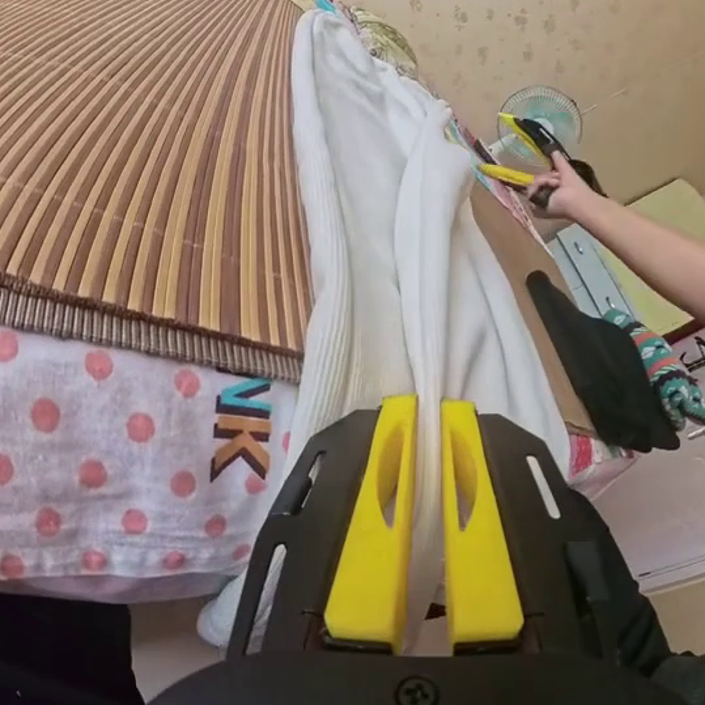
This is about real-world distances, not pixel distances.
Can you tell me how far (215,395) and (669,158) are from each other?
3252mm

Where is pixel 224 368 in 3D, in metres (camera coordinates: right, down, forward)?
(-0.056, 0.006, 0.158)

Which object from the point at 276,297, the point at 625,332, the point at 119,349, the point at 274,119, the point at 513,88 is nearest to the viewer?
the point at 119,349

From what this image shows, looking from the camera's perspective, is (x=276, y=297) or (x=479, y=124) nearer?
(x=276, y=297)

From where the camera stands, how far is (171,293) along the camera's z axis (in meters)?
0.152

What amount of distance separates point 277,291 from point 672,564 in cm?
322.2

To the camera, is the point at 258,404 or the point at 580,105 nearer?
the point at 258,404

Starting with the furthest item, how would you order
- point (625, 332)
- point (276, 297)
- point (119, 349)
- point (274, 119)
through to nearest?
point (625, 332) → point (274, 119) → point (276, 297) → point (119, 349)

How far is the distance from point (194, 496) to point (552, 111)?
6.658 feet

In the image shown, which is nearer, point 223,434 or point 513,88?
point 223,434

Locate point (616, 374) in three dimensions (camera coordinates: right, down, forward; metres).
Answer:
(0.598, 0.035, 0.697)

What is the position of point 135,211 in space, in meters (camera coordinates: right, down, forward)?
(-0.106, -0.069, 0.159)

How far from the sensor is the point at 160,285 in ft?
0.494

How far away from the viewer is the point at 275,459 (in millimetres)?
167

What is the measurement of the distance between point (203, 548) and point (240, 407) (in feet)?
0.213

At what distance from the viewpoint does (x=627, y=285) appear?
2.174 meters

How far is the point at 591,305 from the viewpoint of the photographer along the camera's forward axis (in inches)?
88.78

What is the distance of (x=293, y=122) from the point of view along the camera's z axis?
0.313 m

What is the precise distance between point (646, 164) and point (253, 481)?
3.135m

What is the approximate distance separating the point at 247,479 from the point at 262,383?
0.142 feet

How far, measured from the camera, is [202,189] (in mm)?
198

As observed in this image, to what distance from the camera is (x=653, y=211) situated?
210.7cm

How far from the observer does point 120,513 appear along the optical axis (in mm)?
123
